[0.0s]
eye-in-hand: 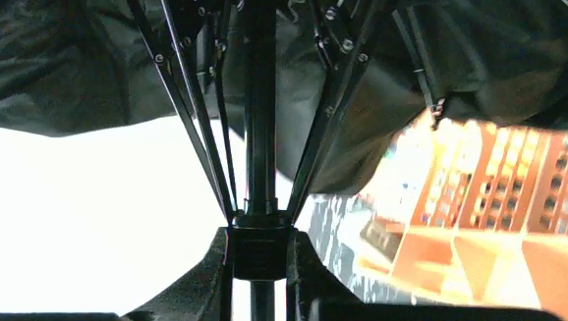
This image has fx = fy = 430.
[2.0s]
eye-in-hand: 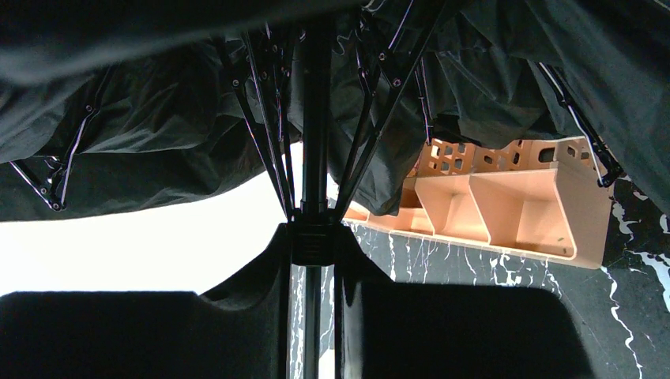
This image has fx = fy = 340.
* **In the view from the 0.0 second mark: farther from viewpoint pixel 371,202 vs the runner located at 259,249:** pixel 371,202
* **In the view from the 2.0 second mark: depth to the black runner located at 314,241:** 0.126 m
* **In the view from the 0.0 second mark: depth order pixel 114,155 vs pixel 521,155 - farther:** pixel 114,155
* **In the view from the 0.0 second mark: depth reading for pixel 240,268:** 0.125 m
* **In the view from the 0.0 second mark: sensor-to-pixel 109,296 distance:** 0.782 m
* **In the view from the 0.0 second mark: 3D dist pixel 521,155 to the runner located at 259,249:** 0.444 m
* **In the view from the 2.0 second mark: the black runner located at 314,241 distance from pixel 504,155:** 0.313 m
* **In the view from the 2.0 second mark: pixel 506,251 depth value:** 0.343 m
